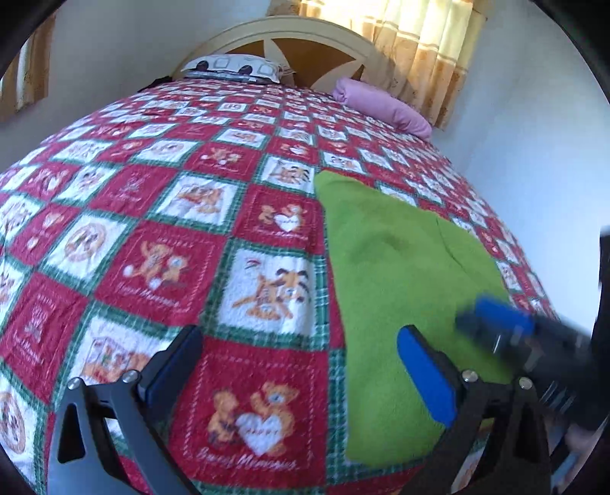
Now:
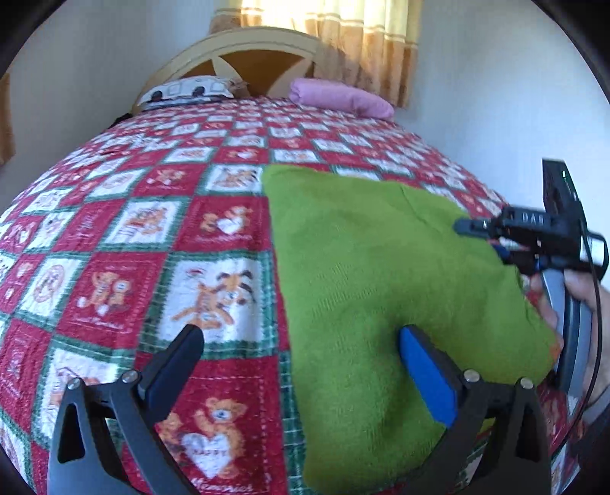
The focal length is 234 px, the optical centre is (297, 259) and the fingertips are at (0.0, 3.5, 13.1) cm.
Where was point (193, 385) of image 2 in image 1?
[252, 369]
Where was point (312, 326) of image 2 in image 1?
[359, 332]
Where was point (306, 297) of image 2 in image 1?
[356, 306]
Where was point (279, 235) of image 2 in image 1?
[335, 244]
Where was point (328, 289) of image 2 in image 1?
[374, 303]
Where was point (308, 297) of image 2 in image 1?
[357, 307]
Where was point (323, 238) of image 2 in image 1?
[372, 254]
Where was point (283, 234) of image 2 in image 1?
[339, 244]
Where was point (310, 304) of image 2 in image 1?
[359, 313]
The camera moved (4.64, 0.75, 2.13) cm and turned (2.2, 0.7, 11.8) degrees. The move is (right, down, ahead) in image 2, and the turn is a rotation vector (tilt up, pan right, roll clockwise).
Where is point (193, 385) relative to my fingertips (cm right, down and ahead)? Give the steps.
Match in image 1: (252, 369)
Lens distortion: too large to triangulate
Depth by eye ≈ 11.4 cm
Right of the camera ≈ -6.2 cm
Down from the camera ≈ 7.5 cm
From the fingertips = (right, down, depth) − fingertips = (-6.2, 7.5, 11.4) − (0.0, 3.5, 13.1) = (-6.2, 4.0, -1.7) cm
Between the fingers? no
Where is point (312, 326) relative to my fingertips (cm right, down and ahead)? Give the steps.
Match in image 1: (359, 332)
Lens distortion: too large to triangulate
Depth by eye ≈ 12.3 cm
Right of the camera ≈ 0.8 cm
Down from the camera ≈ 3.7 cm
From the fingertips = (right, down, depth) − fingertips = (0.8, 3.7, 12.3) − (0.0, 3.5, 13.1) = (0.8, 0.2, -0.8) cm
Between the fingers? yes
